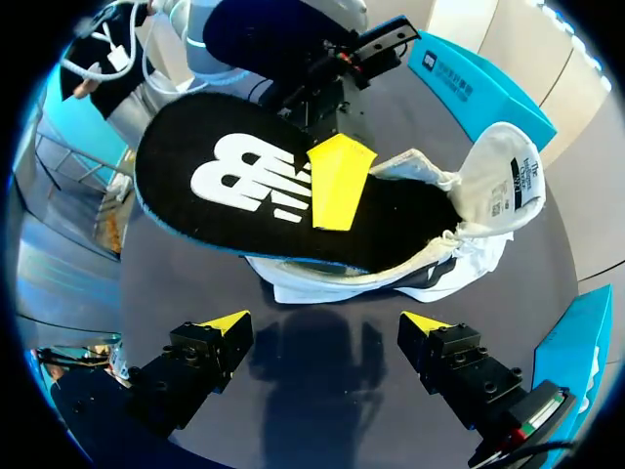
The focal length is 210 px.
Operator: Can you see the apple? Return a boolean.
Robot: False
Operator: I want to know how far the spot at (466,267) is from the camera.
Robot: 0.164 m.
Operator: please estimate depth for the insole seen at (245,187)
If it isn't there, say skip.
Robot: 0.065 m.
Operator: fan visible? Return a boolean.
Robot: False
